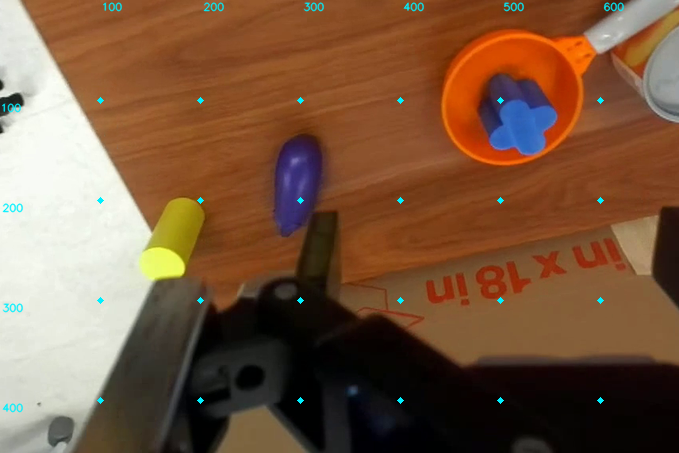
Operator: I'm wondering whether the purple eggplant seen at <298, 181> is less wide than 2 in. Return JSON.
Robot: {"estimate": true}
